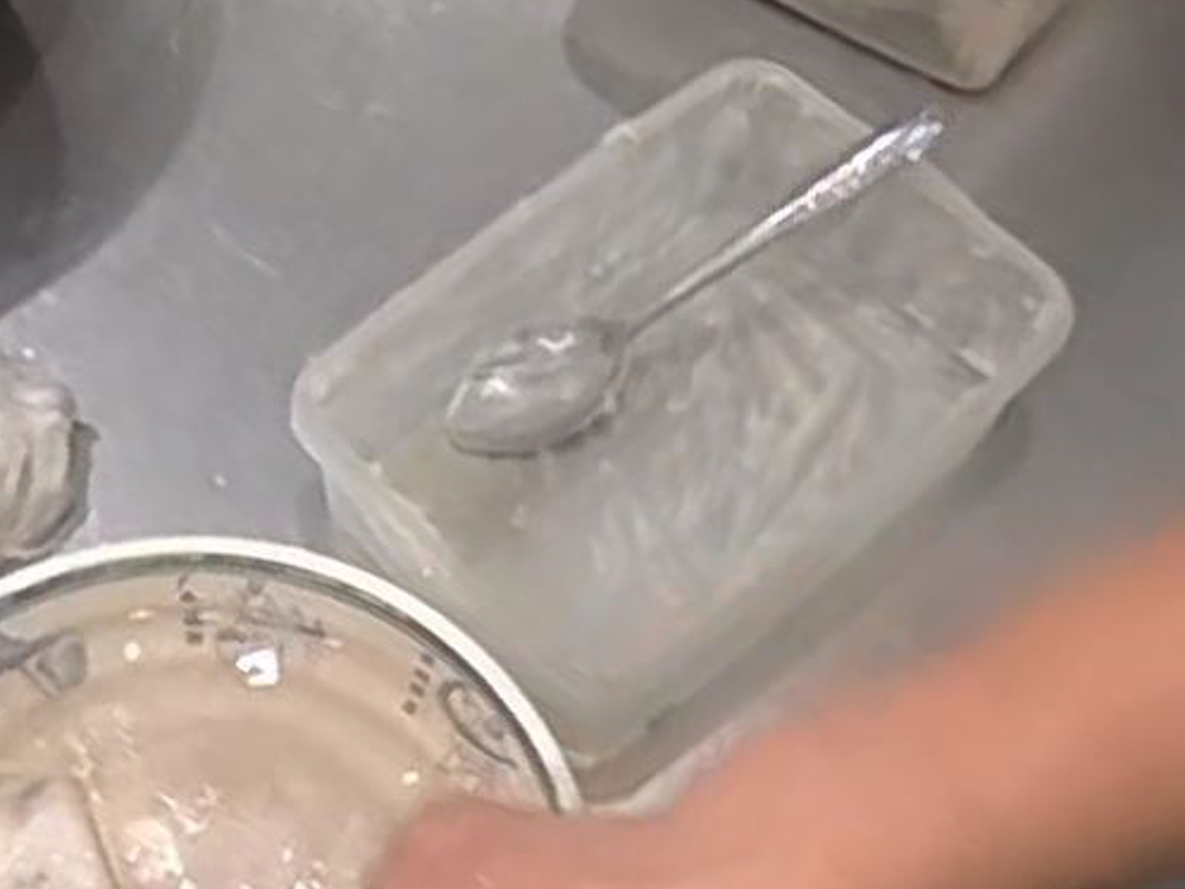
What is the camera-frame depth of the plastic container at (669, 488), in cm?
55.4
